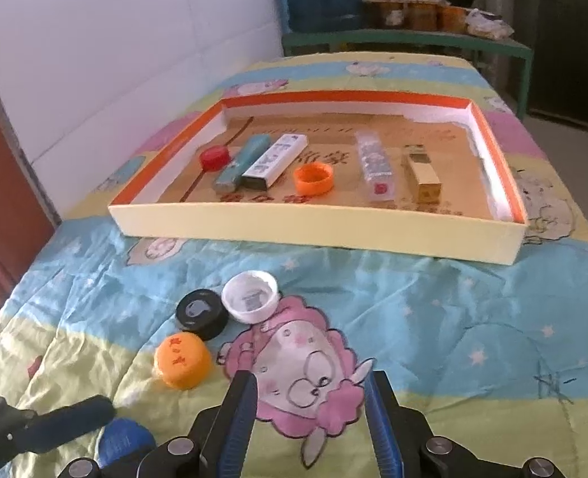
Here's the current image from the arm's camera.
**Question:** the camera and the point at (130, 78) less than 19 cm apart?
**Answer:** No

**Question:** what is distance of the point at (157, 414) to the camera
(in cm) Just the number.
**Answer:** 15.0

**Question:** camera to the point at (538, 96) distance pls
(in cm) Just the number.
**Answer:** 156.2

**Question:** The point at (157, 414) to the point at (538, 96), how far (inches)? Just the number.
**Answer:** 90.0

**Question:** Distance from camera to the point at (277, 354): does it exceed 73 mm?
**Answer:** Yes

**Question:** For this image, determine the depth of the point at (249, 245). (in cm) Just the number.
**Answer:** 23.4

